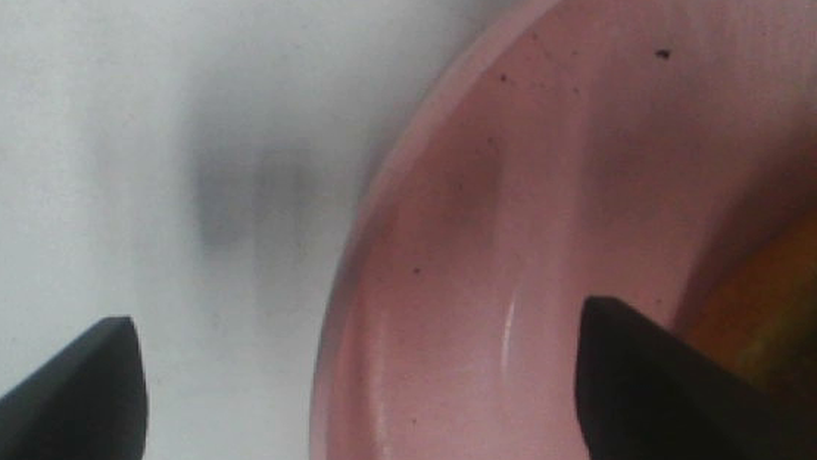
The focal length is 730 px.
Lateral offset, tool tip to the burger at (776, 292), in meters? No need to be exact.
right 0.08 m
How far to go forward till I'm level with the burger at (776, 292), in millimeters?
24 mm
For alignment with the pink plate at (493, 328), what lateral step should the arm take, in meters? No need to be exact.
right 0.03 m
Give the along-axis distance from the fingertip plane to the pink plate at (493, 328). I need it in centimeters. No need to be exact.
4 cm
